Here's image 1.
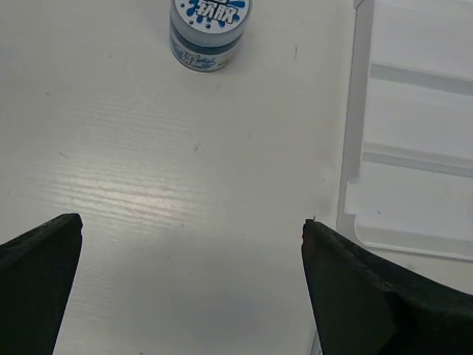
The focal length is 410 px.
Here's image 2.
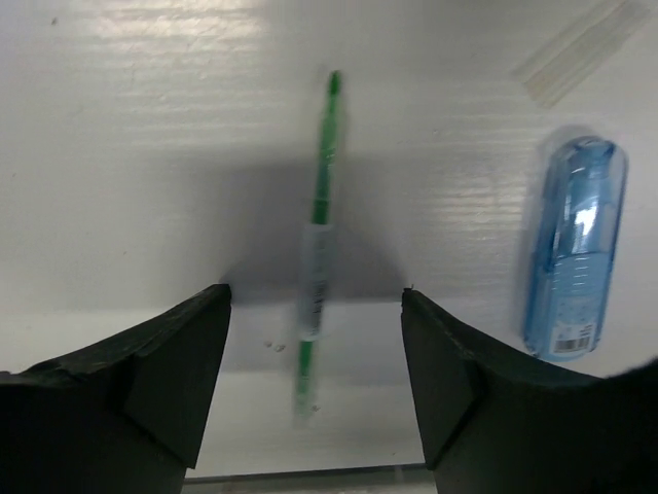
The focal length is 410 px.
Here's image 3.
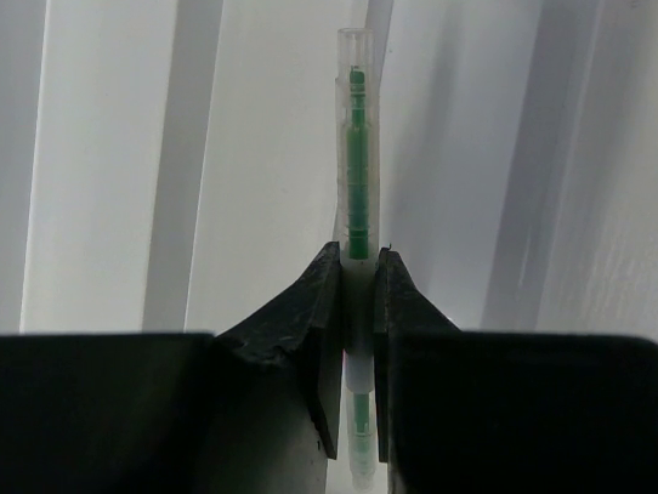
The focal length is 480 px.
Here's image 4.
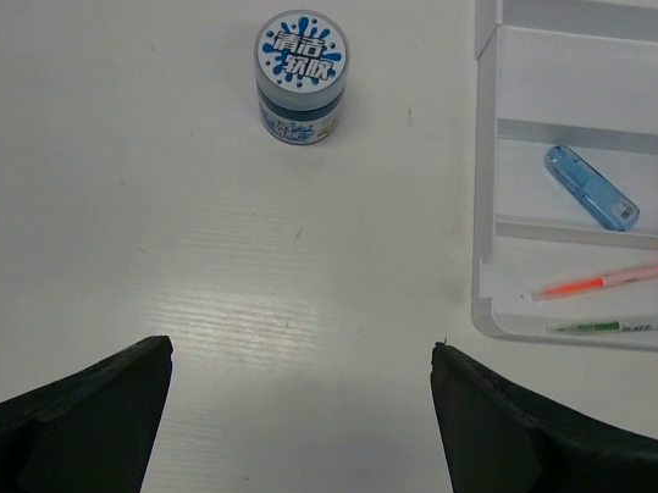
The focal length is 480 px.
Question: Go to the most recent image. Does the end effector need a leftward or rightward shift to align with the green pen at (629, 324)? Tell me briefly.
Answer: It's right for the green pen at (629, 324).

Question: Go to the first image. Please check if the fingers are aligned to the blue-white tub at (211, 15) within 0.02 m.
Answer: No.

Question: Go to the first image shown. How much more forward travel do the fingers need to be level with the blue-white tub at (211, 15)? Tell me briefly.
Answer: 0.213 m forward.

